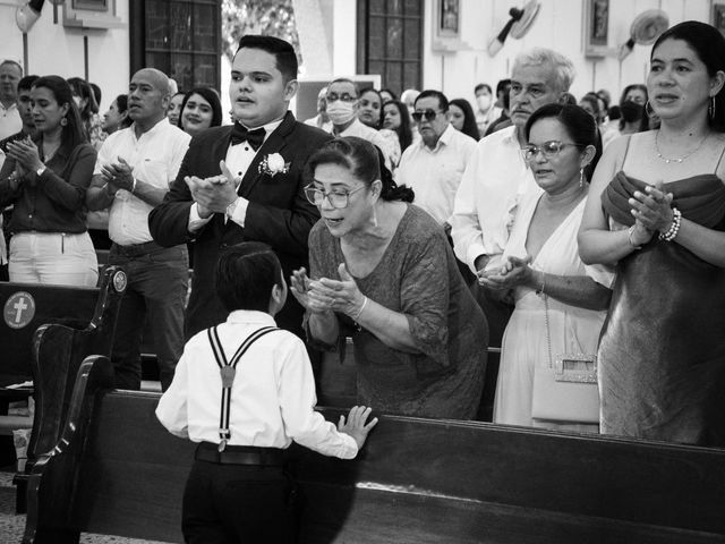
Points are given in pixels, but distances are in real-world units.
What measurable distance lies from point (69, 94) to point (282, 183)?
261 centimetres

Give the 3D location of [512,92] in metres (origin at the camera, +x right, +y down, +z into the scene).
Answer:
(0.57, -0.68, 4.25)

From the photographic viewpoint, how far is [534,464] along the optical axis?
8.91 feet

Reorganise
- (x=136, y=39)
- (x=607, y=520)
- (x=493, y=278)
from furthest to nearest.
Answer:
(x=136, y=39) → (x=493, y=278) → (x=607, y=520)

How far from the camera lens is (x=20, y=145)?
558 centimetres

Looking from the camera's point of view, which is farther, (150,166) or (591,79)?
(591,79)

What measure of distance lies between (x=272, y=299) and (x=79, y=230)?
3.14 metres

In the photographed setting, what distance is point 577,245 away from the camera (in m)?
3.37

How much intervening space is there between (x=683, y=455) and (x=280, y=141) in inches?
68.1

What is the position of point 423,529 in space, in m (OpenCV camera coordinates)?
(0.15, 0.65, 2.84)

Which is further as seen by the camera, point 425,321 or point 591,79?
point 591,79

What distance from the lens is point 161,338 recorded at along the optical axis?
212 inches

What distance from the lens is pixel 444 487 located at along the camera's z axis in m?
2.82

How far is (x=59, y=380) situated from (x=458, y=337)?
4.83ft

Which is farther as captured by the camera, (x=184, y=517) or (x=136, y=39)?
(x=136, y=39)

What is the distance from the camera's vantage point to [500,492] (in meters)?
2.75

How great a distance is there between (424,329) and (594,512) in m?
0.71

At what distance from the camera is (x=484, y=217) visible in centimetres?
418

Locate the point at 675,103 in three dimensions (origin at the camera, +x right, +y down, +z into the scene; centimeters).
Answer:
(84, -45, 300)

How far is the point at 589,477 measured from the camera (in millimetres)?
2656

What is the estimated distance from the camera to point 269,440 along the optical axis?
273cm

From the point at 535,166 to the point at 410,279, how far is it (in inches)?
24.5

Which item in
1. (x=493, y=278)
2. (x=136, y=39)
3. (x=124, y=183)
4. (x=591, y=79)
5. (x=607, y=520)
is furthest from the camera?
(x=591, y=79)
